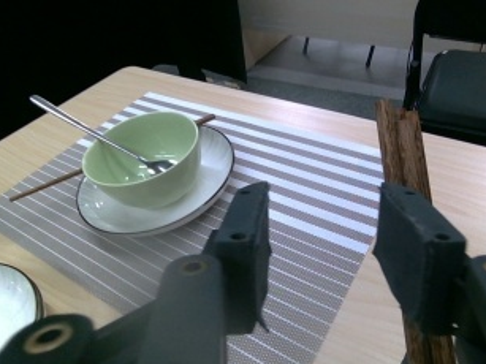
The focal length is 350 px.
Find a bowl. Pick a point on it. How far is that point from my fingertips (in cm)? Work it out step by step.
Where the fingertips would meet: pixel (321, 208), depth ~ 11.2 cm
Bowl: pixel (157, 135), depth ~ 41.1 cm
Forward = object depth - fingertip depth = 41.1 - 11.2 = 29.9 cm
Right of the fingertips ~ -17.2 cm
Down from the fingertips ~ -7.0 cm
Distance = sqrt(forward**2 + right**2 + down**2) = sqrt(29.9**2 + (-17.2)**2 + (-7.0)**2) = 35.2 cm
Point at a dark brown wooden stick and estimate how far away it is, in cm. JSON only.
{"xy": [396, 155], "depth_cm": 12.1}
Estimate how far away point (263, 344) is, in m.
0.277
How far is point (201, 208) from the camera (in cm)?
35.0
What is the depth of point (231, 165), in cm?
38.5
